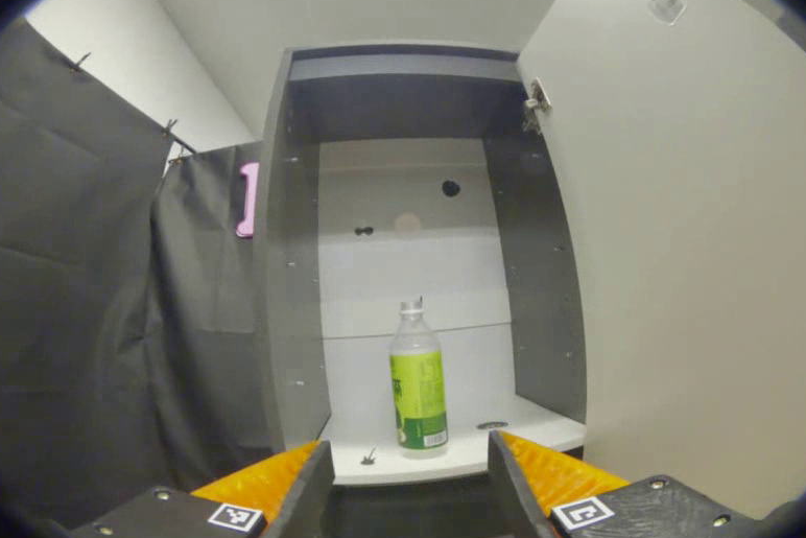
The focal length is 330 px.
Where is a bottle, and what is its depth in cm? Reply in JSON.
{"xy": [415, 350], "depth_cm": 37.6}
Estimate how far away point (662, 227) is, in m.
0.228
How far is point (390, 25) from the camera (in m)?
1.860
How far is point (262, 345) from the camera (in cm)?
31.2
